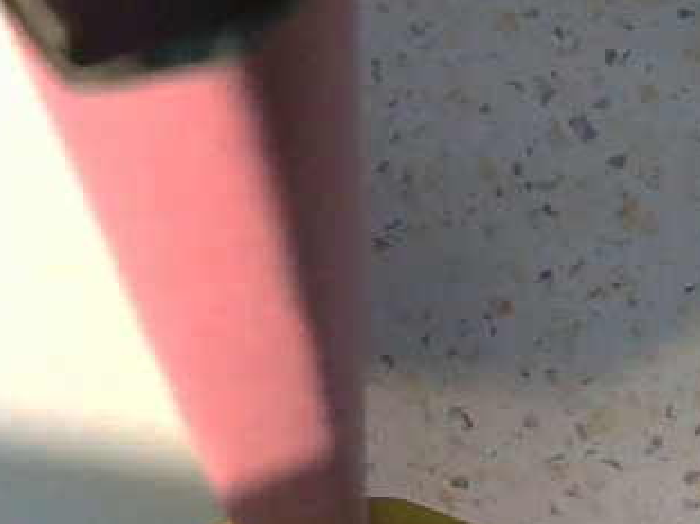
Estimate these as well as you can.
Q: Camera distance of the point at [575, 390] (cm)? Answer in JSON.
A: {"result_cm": 14.6}
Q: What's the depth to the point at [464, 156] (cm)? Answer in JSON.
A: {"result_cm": 14.7}
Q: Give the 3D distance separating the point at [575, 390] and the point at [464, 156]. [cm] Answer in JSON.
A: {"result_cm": 4.3}
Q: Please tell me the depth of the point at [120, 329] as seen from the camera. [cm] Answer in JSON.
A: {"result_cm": 15.6}
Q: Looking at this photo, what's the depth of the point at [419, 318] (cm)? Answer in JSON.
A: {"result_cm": 14.8}
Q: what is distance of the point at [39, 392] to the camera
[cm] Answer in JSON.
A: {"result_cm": 15.9}
